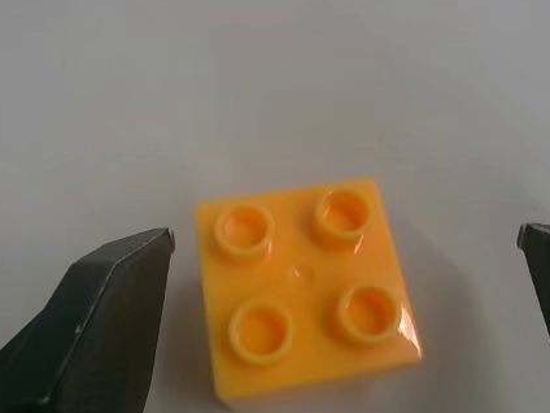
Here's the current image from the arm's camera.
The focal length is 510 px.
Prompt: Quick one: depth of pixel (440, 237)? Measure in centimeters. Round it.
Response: 11 centimeters

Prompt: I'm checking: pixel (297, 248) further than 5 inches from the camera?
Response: No

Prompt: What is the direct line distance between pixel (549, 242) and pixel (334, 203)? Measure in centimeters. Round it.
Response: 4 centimeters

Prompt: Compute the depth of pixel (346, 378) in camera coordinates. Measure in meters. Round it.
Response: 0.08 meters

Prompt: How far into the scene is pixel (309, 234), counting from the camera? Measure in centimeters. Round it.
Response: 9 centimeters

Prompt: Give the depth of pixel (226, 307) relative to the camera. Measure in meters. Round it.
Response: 0.08 meters

